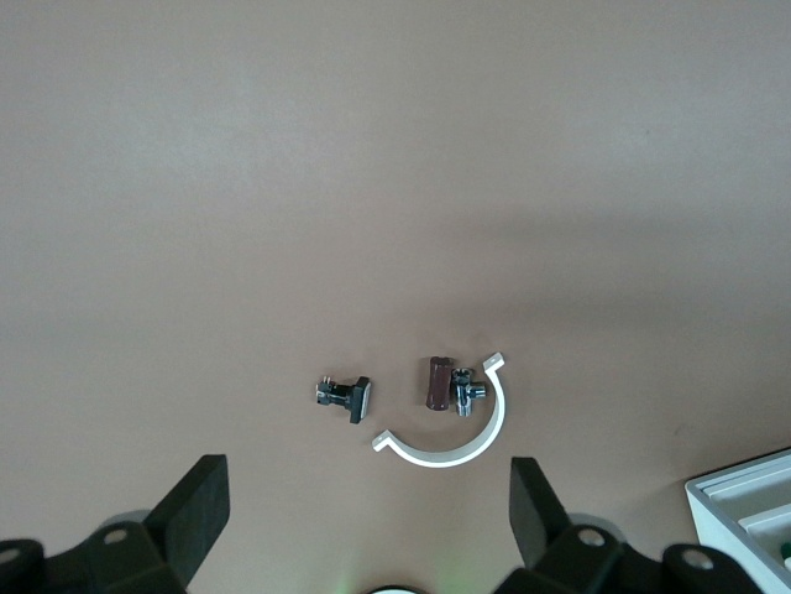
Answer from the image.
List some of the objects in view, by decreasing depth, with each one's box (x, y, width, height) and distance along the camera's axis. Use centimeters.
- white curved plastic handle: [372, 353, 133, 115], 61.6 cm
- brown cylindrical knob: [426, 356, 28, 55], 57.7 cm

